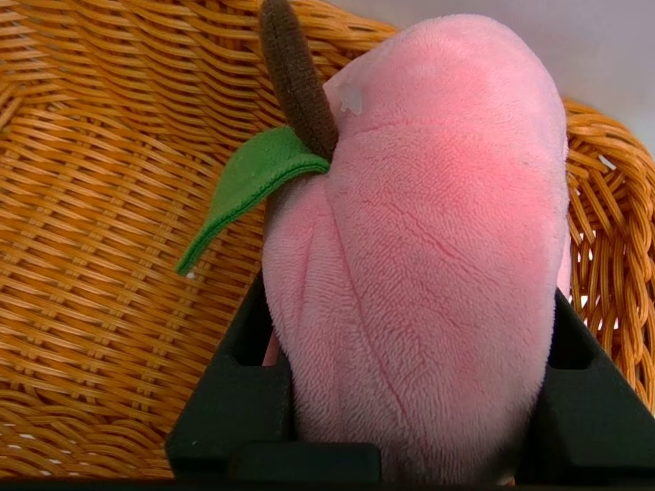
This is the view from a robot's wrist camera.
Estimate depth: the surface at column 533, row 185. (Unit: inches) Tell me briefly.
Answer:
3.1 inches from the camera.
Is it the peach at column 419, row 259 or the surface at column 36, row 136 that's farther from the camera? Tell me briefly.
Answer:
It would be the surface at column 36, row 136.
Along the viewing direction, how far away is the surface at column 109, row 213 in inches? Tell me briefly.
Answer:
8.0 inches, roughly.
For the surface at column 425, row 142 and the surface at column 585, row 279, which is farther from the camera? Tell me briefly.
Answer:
My answer is the surface at column 585, row 279.
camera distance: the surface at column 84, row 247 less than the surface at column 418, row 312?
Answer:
no
